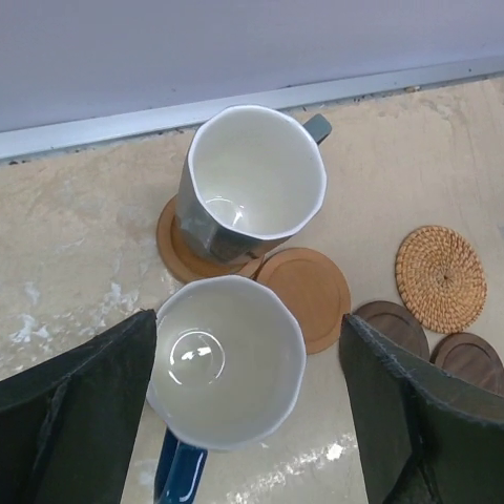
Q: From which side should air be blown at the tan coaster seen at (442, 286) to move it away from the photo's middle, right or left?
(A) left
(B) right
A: A
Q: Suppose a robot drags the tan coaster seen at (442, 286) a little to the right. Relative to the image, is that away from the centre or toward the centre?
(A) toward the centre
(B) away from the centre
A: B
